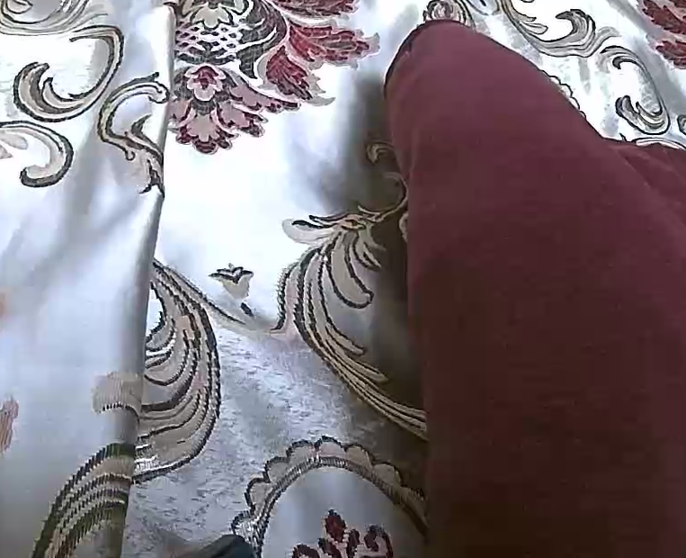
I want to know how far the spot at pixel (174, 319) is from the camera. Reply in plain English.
It's 7.6 in away.
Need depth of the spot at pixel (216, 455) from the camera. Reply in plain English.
Roughly 6.6 in.
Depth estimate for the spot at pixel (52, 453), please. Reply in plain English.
5.2 in or so.
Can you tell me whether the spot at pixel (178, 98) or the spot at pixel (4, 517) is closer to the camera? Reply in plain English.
the spot at pixel (4, 517)
